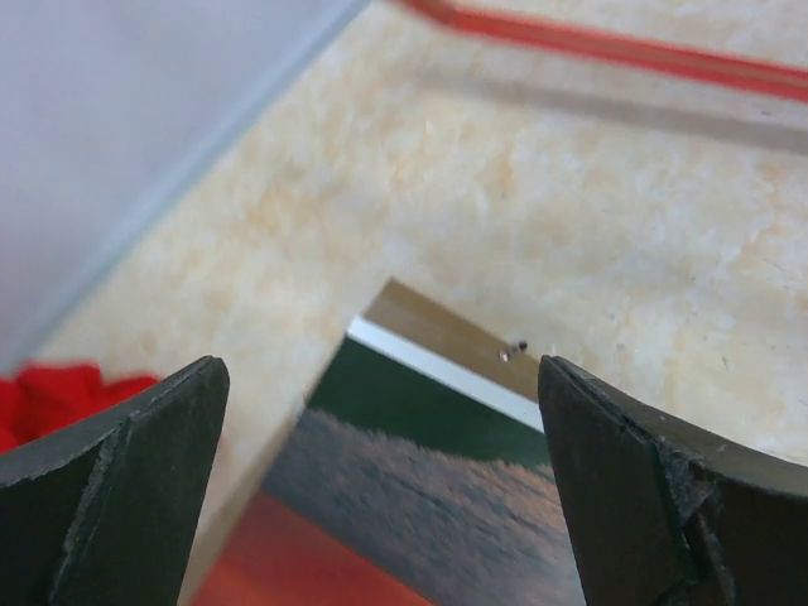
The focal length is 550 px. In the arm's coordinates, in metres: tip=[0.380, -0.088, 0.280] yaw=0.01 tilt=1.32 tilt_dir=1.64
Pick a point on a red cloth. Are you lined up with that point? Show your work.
Red cloth: pixel (3, 413)
Going straight down, the gripper lands at: (467, 487)
Error right in the image ≈ -0.333 m
Error up in the image ≈ 0.052 m
Image right, in the arm's axes = (cos(yaw), sin(yaw)) = (cos(0.01), sin(0.01)) = (1.000, 0.010)
Image up, in the arm's axes = (-sin(yaw), cos(yaw)) = (-0.010, 1.000)
Move = error right * image right + error up * image up = -0.333 * (1.000, 0.010) + 0.052 * (-0.010, 1.000) = (-0.334, 0.049) m
Goal = tip + move = (0.380, -0.088) + (-0.334, 0.049) = (0.046, -0.039) m
Distance to move = sqrt((-0.334)^2 + 0.049^2) = 0.338 m
Lined up (within 0.02 m)? 0.338 >= 0.02, so no
